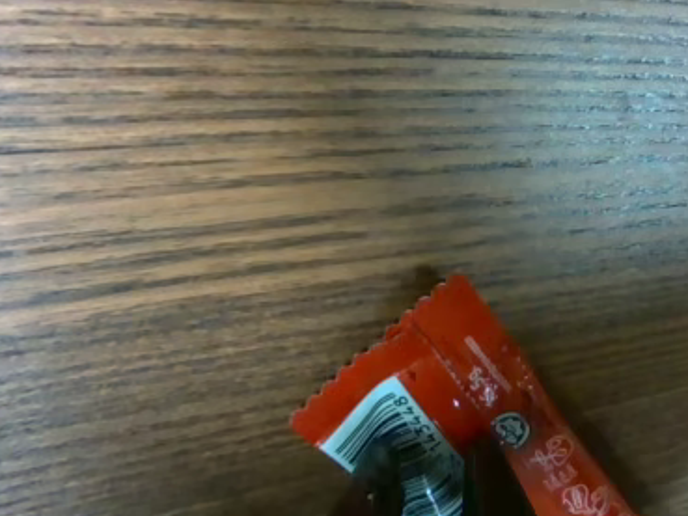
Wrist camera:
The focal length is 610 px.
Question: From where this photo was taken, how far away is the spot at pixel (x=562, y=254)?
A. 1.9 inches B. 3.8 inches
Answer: B. 3.8 inches

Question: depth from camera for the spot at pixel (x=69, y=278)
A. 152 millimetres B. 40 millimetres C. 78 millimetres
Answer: C. 78 millimetres

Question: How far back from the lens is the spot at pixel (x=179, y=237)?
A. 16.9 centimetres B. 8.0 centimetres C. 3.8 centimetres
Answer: B. 8.0 centimetres

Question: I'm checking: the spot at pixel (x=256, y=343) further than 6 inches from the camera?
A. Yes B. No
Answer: B. No

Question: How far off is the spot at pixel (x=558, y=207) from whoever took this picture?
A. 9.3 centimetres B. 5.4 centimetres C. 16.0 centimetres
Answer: A. 9.3 centimetres

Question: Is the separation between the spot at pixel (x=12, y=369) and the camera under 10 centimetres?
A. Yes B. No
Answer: A. Yes

